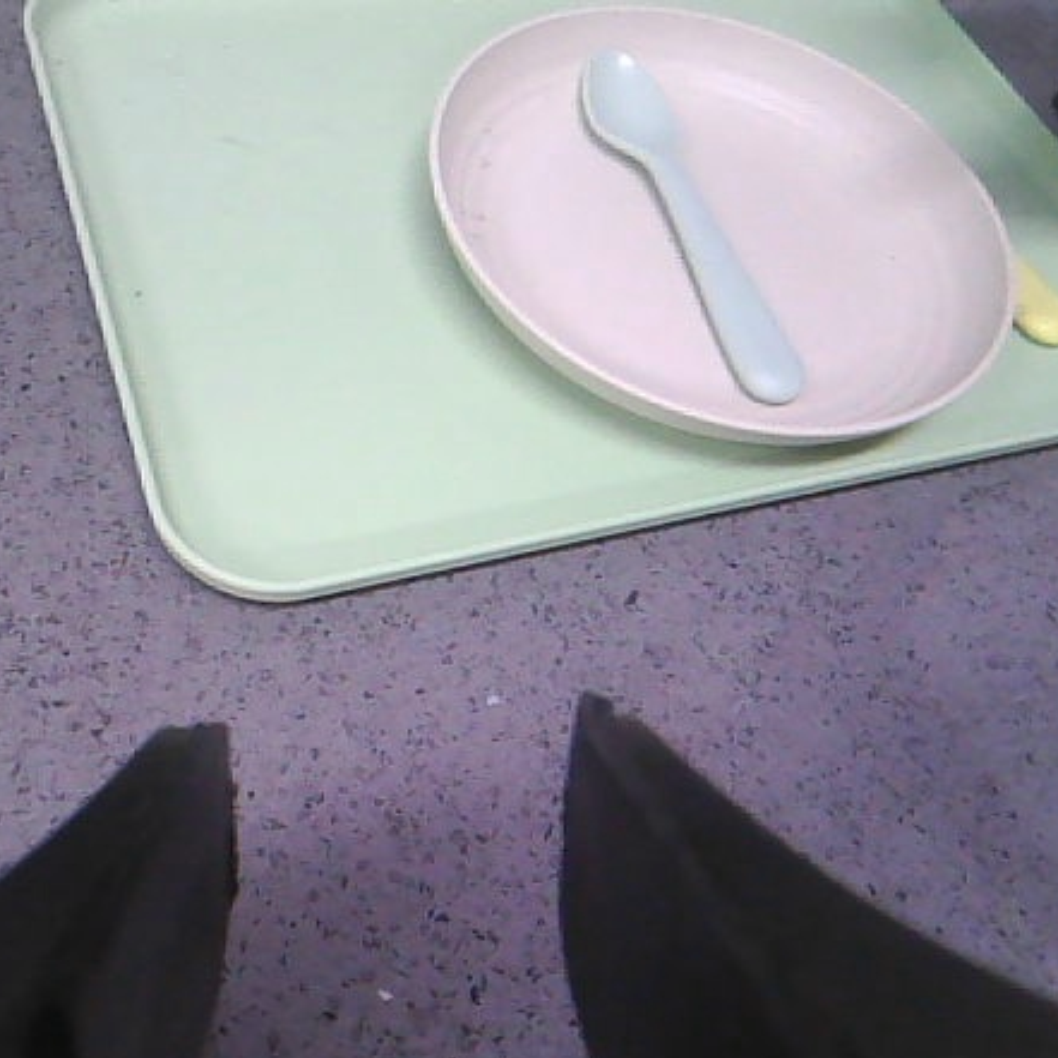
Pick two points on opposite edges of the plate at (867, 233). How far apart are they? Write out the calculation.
True span: about 19.5 cm
Opposite edges: (432, 123), (1007, 332)
Span in pixels = sqrt((1007 - 432)^2 + (332 - 123)^2) = 612 px
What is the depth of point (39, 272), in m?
0.364
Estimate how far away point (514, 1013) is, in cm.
26.8
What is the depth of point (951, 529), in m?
0.366
